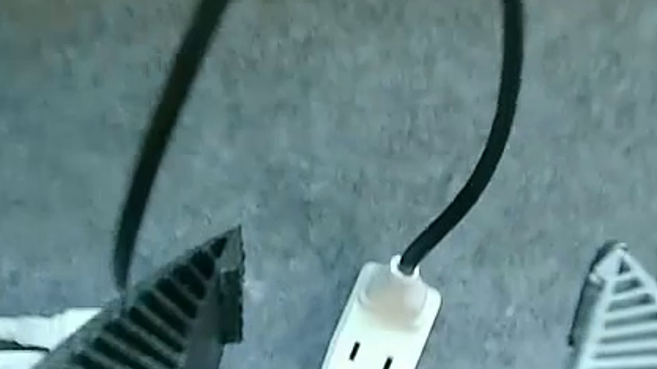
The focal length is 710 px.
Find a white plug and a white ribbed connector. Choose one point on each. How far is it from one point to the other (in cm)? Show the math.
White plug: at (388, 319), depth ≈ 24.4 cm
White ribbed connector: at (44, 331), depth ≈ 26.2 cm
Gap across the image ≈ 12.4 cm
Depth gap = 26.2 − 24.4 = 1.8 cm
Total distance = √(gap across the image² + depth gap²) = √(12.4² + 1.8²) = 12.5 cm
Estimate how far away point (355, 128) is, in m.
0.29
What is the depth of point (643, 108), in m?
0.28
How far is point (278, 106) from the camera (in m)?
0.29
